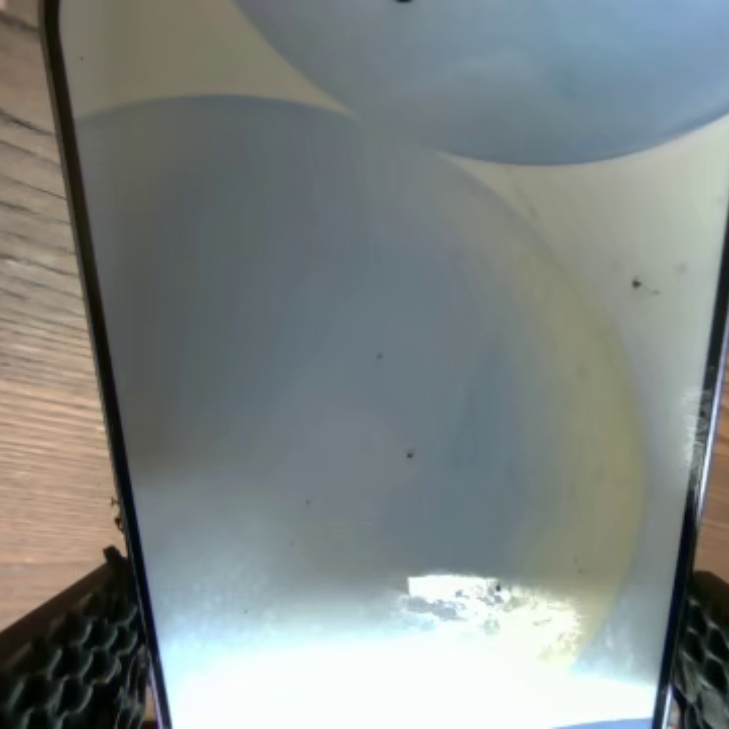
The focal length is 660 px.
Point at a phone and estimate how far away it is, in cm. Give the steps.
Pixel: (408, 191)
Opposite edges: (98, 363), (723, 363)
Size in the image = 723 − 98 = 625 px
Physical size ≈ 7.6 cm
Distance from the camera = focal length × physical size / size in the image = 660 × 7.6 / 625 = 8.0 cm
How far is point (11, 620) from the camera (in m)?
0.225
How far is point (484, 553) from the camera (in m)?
0.087
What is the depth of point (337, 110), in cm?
7.1
